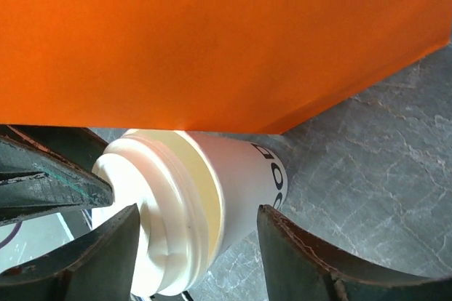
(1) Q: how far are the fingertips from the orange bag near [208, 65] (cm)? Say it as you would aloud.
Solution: seven centimetres
